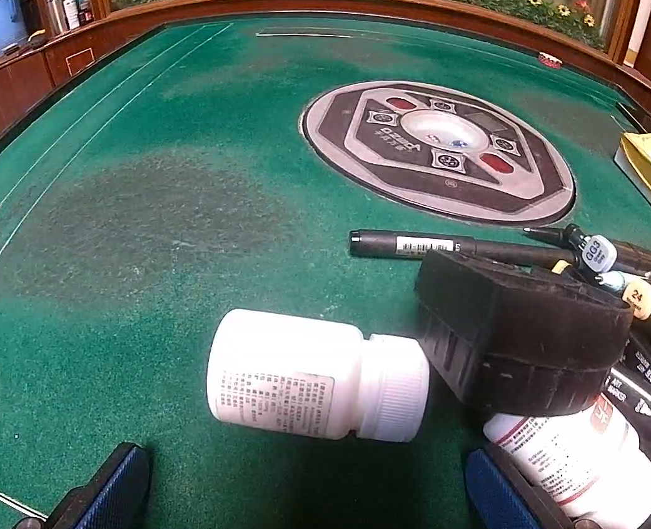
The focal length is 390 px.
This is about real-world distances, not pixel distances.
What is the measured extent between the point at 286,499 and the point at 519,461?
6.9cm

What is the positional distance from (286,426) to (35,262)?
0.164 m

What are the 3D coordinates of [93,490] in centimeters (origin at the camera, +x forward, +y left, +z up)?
(7.1, 5.9, -5.4)

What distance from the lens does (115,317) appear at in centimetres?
13.9

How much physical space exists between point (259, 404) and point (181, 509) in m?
0.045

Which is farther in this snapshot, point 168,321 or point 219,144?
point 219,144

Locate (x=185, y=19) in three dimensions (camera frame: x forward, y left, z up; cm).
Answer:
(54.5, 23.1, 44.4)

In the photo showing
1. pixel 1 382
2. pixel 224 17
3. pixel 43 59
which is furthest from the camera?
pixel 43 59

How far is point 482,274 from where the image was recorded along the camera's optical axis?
8.0cm

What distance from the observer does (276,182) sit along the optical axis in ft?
0.654

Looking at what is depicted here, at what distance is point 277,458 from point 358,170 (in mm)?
156

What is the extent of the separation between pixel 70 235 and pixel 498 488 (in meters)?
0.219

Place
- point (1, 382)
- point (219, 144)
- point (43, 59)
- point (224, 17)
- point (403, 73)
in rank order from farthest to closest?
point (43, 59), point (224, 17), point (403, 73), point (219, 144), point (1, 382)

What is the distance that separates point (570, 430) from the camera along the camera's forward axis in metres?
0.080

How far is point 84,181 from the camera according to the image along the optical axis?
0.208 m

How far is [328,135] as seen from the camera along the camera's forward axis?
0.774 feet

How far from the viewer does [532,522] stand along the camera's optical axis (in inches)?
2.48

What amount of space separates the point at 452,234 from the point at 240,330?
0.378 ft

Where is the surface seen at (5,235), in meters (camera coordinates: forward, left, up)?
(0.178, 0.196, 0.029)

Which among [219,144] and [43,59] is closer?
[219,144]

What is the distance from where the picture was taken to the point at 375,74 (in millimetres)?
327

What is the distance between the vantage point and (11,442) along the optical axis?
0.321ft

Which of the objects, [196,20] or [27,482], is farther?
[196,20]
